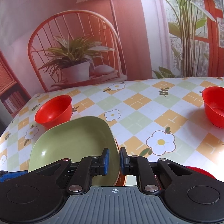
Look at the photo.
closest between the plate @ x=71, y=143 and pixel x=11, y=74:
plate @ x=71, y=143
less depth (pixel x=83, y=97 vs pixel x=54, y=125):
pixel x=54, y=125
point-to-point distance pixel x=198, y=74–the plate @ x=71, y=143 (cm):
59.8
